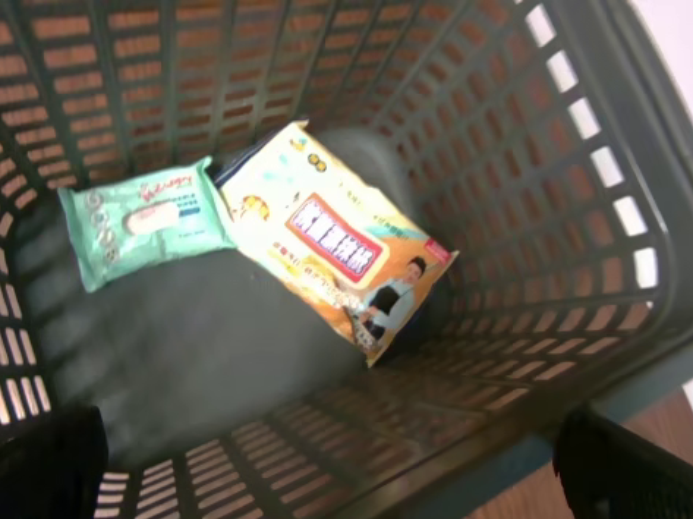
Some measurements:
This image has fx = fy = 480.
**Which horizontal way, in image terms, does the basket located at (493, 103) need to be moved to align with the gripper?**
Left.

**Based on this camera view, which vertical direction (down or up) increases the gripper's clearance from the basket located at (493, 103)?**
Down.

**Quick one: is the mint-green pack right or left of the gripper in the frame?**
Left.

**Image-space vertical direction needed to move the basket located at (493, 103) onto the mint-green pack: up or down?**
Down.

